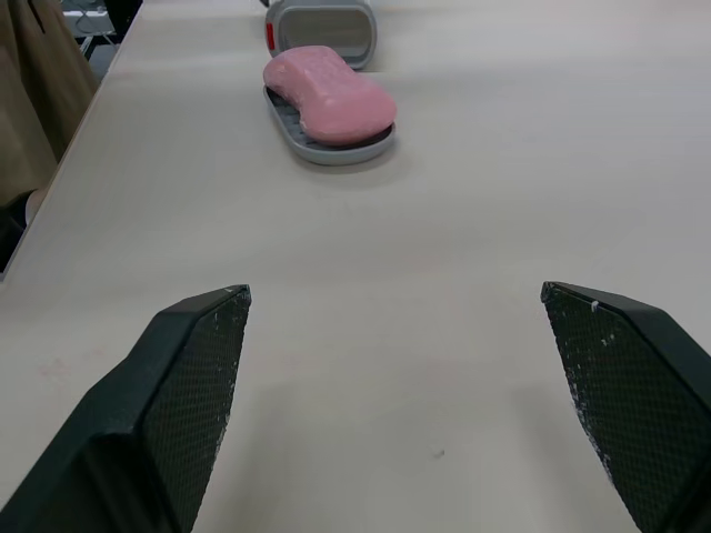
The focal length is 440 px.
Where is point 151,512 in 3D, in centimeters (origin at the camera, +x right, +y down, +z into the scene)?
(-3.0, 3.6, 6.3)

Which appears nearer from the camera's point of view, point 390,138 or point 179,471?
point 179,471

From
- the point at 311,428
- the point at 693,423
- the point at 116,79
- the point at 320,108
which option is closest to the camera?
the point at 693,423

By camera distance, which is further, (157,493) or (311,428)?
(311,428)

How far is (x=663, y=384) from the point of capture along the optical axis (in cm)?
6.3

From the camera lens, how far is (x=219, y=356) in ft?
0.272

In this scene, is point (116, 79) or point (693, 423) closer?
point (693, 423)

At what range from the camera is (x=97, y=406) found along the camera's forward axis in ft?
0.191

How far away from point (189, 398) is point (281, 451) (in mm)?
49

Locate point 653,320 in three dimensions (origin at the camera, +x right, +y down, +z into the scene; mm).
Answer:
(50, 9, 72)

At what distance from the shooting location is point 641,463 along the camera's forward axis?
0.069 m

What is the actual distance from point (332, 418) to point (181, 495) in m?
0.056

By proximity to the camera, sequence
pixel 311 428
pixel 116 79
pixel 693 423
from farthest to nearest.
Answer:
pixel 116 79 → pixel 311 428 → pixel 693 423

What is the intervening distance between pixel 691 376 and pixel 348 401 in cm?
8.2

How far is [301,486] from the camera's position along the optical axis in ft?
0.346

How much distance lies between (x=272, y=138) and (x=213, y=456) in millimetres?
193

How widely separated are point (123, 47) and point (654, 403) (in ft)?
1.353

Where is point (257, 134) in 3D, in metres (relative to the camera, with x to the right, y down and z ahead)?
(-0.057, -0.076, 0.244)

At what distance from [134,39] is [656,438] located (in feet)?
1.400

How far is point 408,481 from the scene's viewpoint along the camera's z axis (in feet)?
0.363

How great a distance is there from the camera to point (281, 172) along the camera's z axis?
0.214m

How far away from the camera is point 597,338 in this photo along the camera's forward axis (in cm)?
8.1

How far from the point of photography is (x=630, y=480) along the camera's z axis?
0.237ft
